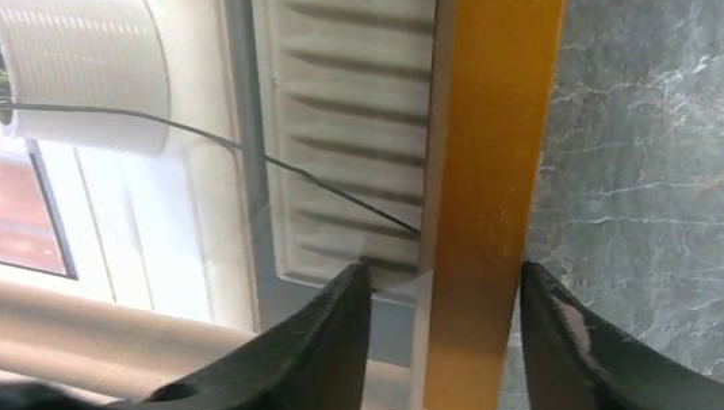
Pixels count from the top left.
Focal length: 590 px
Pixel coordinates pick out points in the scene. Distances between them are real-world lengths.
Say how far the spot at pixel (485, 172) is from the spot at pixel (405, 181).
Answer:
2.5cm
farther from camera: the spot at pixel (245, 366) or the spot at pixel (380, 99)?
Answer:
the spot at pixel (380, 99)
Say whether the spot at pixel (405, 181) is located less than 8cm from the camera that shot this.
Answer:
nope
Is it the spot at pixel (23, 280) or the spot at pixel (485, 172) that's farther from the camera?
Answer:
the spot at pixel (23, 280)
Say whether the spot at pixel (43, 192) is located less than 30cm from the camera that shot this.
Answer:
yep
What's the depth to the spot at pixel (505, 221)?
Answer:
12.4cm
